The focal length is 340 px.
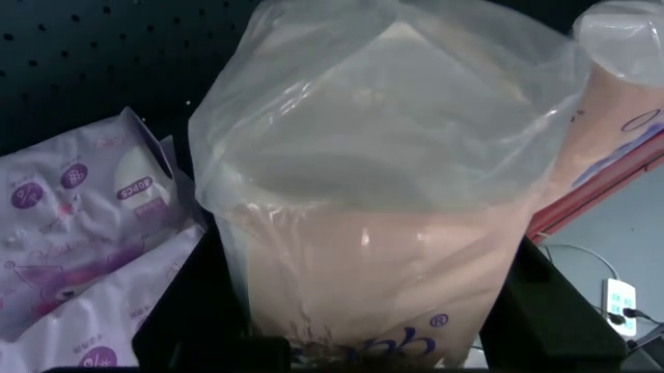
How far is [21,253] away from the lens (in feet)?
0.73

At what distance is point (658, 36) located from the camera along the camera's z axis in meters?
0.19

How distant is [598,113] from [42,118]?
463mm

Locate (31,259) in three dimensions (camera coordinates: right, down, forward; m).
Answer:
(-0.200, 0.046, 0.224)

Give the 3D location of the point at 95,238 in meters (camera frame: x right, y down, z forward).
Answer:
(-0.167, 0.034, 0.239)

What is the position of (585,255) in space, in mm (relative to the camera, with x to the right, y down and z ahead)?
(990, 252, 1301)

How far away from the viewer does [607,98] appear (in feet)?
0.66

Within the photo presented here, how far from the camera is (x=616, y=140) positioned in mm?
229

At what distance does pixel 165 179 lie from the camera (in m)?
0.25

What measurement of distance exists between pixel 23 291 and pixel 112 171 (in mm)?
101

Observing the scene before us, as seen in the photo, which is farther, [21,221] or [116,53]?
[116,53]

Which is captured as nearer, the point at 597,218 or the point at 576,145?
the point at 576,145

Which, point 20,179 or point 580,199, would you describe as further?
point 580,199

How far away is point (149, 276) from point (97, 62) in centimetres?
22.7

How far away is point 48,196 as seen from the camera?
0.771 ft

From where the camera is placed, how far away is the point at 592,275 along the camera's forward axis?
4.147ft

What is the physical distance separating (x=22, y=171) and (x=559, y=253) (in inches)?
60.88

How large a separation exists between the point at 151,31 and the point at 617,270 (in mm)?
1658

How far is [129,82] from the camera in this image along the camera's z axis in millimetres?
343

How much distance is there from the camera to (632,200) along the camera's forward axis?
141.2cm

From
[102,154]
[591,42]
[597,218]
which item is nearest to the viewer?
[591,42]

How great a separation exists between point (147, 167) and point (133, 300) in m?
0.10

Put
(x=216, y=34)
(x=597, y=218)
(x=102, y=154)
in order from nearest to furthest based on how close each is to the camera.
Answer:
(x=102, y=154), (x=216, y=34), (x=597, y=218)
